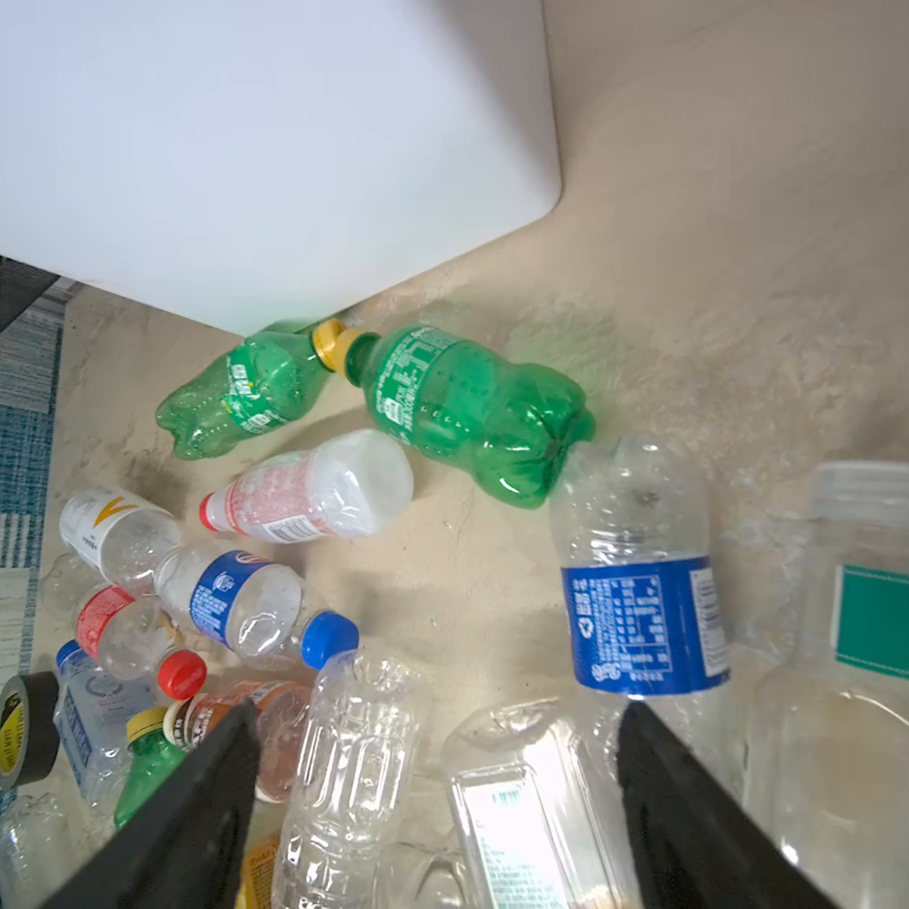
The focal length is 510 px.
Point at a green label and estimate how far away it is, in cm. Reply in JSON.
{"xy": [897, 613], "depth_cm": 14.6}
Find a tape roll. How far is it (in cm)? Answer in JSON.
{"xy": [23, 733], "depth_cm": 53.3}
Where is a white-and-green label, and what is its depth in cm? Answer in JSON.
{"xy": [245, 405], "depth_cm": 35.1}
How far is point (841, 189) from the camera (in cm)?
21.0
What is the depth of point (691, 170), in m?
0.246
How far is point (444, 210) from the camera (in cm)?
27.4
